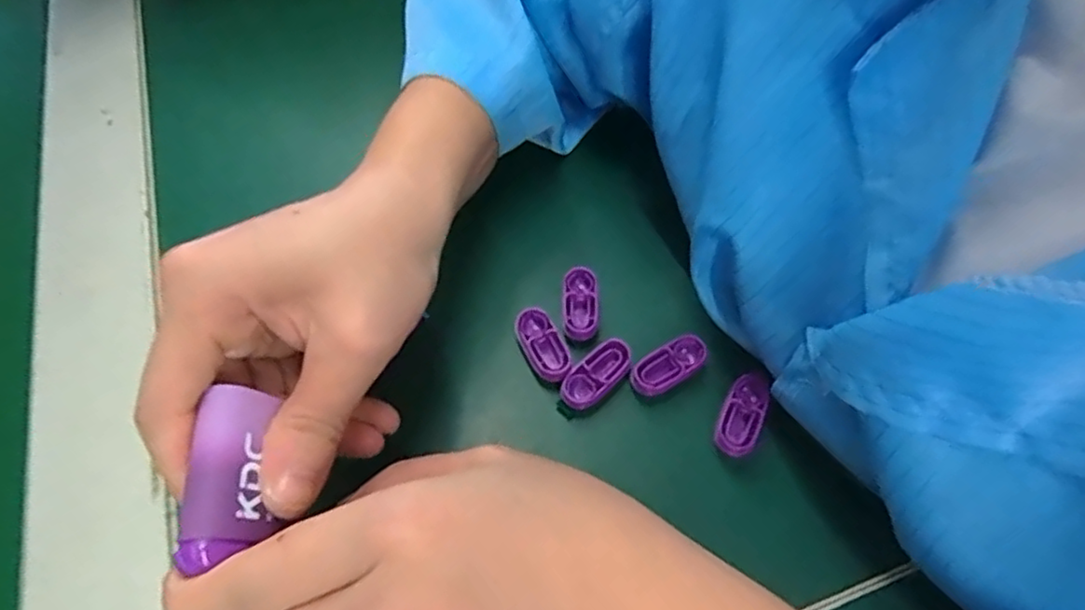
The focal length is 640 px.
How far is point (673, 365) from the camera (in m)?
0.260
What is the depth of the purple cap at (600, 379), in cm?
26.3
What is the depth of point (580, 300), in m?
0.275
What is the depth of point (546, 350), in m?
0.265
